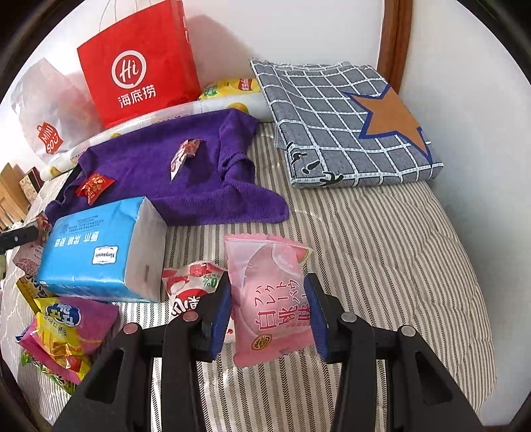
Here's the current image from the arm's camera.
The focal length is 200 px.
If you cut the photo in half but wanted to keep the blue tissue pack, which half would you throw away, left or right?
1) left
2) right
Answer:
2)
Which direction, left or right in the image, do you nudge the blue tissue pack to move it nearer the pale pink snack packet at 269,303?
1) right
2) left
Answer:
1)
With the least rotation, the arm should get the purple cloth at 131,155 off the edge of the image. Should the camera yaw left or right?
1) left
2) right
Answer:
2)
